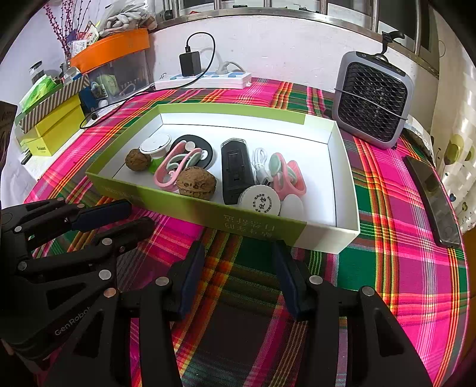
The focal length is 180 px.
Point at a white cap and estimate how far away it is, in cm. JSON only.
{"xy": [259, 199], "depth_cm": 11.8}
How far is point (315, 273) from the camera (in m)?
0.114
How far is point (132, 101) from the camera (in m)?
0.369
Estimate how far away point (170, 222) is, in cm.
14.3
